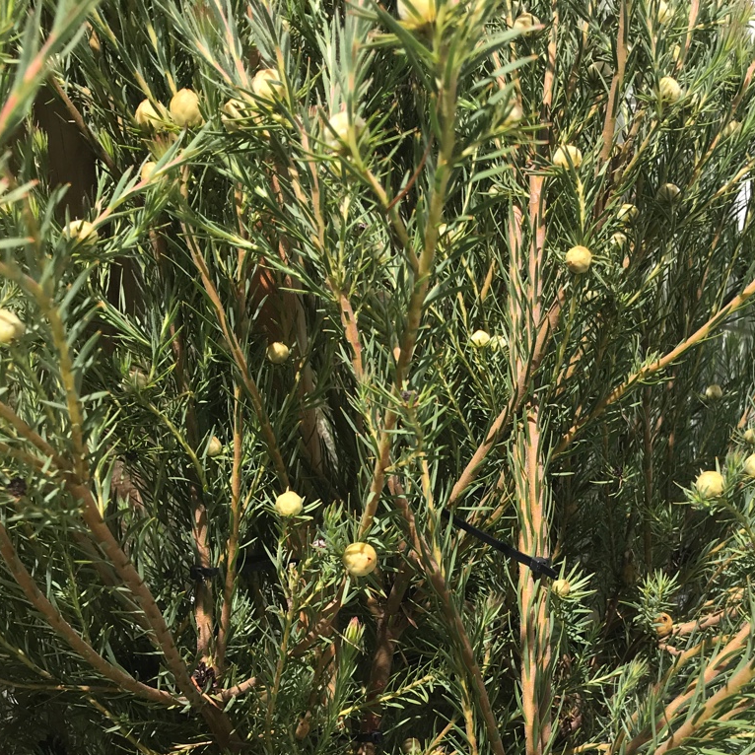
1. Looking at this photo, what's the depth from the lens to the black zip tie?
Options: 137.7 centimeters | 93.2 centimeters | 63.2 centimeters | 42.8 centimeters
63.2 centimeters
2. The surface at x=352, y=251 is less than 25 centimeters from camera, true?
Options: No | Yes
No
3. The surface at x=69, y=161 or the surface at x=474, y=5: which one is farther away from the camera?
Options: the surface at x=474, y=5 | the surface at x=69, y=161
the surface at x=69, y=161
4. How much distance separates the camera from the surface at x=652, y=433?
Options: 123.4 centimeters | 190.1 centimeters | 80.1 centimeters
80.1 centimeters
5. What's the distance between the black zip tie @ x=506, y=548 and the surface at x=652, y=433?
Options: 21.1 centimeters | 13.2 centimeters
21.1 centimeters
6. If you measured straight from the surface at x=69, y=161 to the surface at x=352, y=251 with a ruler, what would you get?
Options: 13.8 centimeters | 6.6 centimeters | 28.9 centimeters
28.9 centimeters
